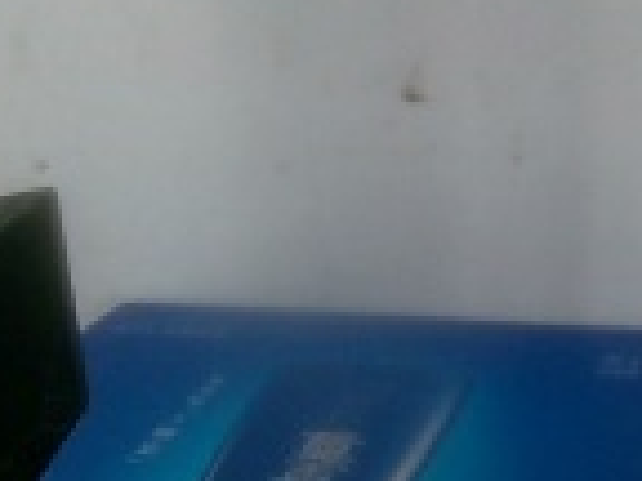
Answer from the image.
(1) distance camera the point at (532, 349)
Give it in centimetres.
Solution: Roughly 33 centimetres from the viewpoint.
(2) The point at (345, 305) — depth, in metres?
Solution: Somewhere near 0.38 metres.
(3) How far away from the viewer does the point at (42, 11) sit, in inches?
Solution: Roughly 15 inches.
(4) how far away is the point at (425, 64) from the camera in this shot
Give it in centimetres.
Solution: 33 centimetres.
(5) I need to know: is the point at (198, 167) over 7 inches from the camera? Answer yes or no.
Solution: Yes.
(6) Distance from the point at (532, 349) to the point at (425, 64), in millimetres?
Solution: It's about 106 millimetres.
